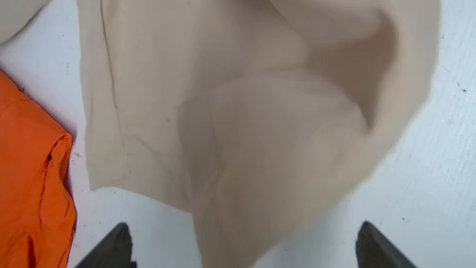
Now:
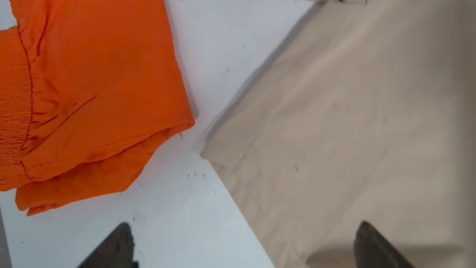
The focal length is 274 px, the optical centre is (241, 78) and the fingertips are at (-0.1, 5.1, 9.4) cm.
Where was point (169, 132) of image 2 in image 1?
[53, 158]
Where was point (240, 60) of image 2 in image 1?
[68, 48]
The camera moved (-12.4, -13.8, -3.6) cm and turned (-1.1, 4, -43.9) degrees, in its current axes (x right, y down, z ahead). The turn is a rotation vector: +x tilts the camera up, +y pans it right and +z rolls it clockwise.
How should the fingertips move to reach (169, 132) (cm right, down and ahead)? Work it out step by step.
Same point in image 1: (53, 158)
Lens distortion: small
Corrected for the turn = (53, 158) rotated by (1.1, -4, 43.9) degrees = (24, -11)
Parallax in x = 24 - 169 = -145 px
Pixels from centre = 24 - 241 = -217 px
Depth = (focal length * move right - pixels from centre * move ahead) / parallax = (274 * (-12.4) - (-217) * (-3.6)) / (-145) = (-3397.6 - 781.2) / (-145) = -4178.8 / (-145) = 28.8 cm
Right of the camera ~ -7.6 cm
Down from the camera ~ 5.3 cm
From the fingertips = (right, down, depth) - fingertips = (-7.6, 5.3, 28.8) - (-0.1, 5.1, 9.4) = (-7.5, 0.2, 19.4) cm
Between the fingers? no
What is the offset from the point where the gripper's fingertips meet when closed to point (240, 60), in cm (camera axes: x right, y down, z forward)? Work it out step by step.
Same point in image 1: (68, 48)
Lens distortion: small
Corrected for the turn = (68, 48) rotated by (1.1, -4, 43.9) degrees = (116, -82)
Parallax in y = -82 - 60 = -142 px
Pixels from centre = -82 - 78 = -160 px
Depth = (focal length * move down - pixels from centre * move ahead) / parallax = (274 * (-13.8) - (-160) * (-3.6)) / (-142) = (-3781.2 - 576) / (-142) = -4357.2 / (-142) = 30.7 cm
Right of the camera = (x - centre x) * depth / focal length = (240 - 241) * 30.7 / 274 = -0.1 cm
Down from the camera = (y - centre y) * depth / focal length = (60 - 78) * 30.7 / 274 = -2.0 cm
From the fingertips = (right, down, depth) - fingertips = (-0.1, -2.0, 30.7) - (-0.1, 5.1, 9.4) = (0.0, -7.1, 21.3) cm
Between the fingers? no
